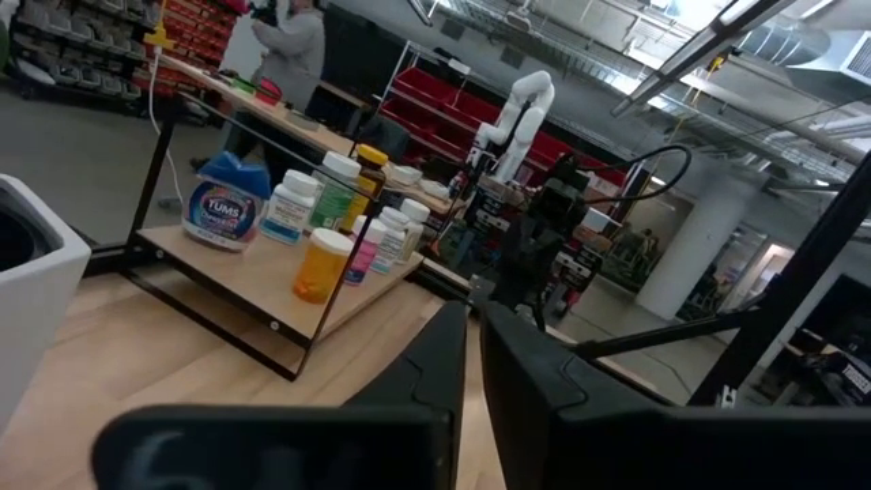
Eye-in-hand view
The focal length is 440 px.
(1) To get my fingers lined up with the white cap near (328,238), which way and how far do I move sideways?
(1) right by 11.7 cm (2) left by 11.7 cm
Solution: 2
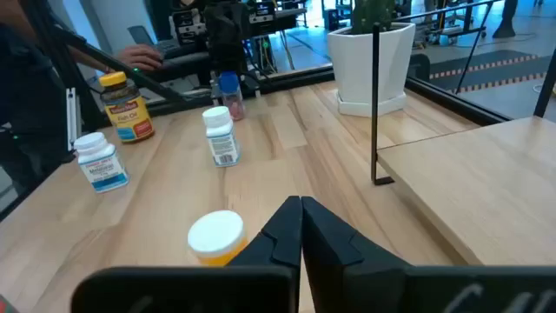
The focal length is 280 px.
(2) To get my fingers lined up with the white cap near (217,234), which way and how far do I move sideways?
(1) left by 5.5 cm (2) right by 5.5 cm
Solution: 1
